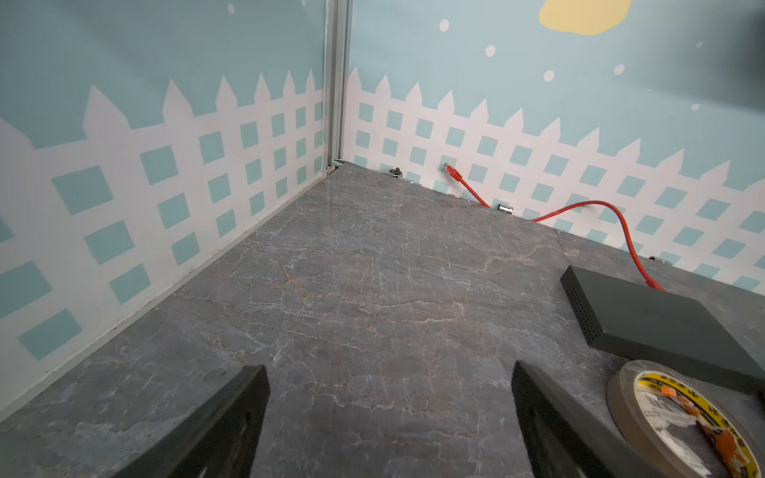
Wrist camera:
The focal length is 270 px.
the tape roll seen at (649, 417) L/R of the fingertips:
right
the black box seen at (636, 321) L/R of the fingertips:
right
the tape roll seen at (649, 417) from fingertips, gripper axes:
right: 21.9 cm / down: 14.0 cm / forward: 6.9 cm
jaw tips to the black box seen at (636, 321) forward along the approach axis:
15.2 cm
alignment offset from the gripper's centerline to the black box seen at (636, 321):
right: 26.9 cm / down: 12.1 cm
